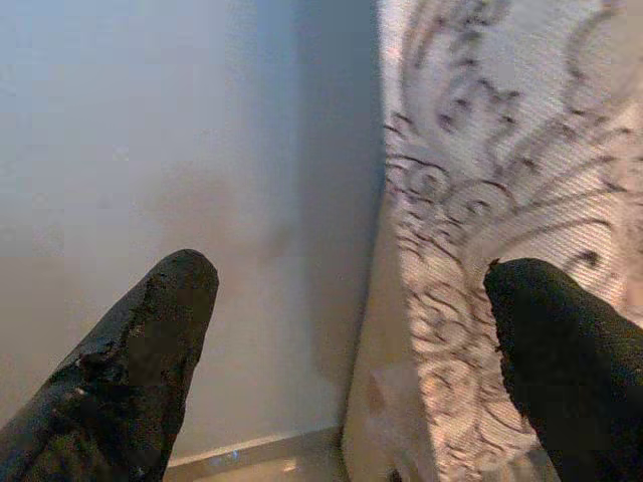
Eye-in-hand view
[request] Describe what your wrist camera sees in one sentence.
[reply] Two black gripper fingers are in front of a smooth, pale surface on the left and a hanging light fabric with a dark scroll pattern on the right.
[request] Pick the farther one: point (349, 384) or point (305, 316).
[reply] point (349, 384)
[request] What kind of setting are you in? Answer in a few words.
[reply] Indoors, beside a smooth pale surface
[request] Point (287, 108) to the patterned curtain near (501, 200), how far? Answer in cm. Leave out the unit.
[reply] 19.4
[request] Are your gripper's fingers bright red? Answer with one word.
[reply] No
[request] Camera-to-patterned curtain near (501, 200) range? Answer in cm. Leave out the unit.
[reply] 15.5
